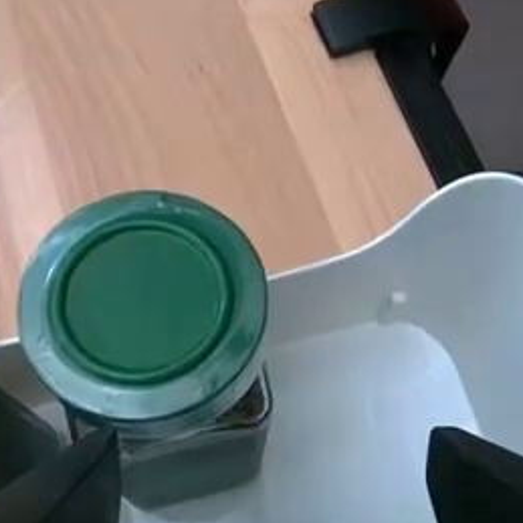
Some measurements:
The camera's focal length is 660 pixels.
Which half of the frame is the better place to drop a tool that must not touch the lid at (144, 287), left or right?
Answer: Right.
If the image were flipped top to bottom before planning, on which side, left or right, would the lid appear?
Answer: Left.
